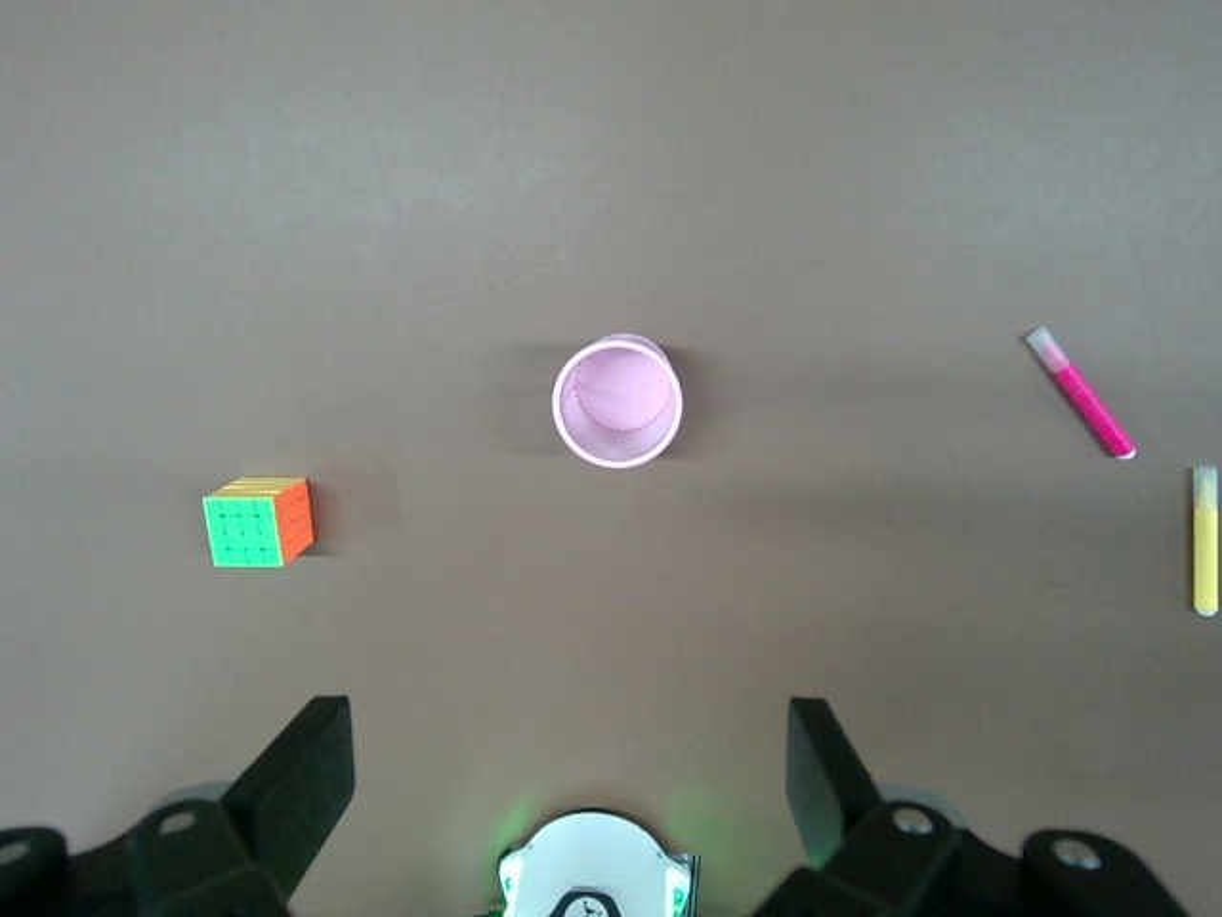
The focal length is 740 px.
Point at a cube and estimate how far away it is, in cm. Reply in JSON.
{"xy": [256, 516], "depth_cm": 59.3}
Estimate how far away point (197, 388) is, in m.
0.63
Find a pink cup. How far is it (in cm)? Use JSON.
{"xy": [617, 396], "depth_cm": 60.3}
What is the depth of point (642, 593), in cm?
65.1
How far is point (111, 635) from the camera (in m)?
0.69
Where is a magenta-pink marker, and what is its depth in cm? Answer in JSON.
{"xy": [1072, 381], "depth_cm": 57.9}
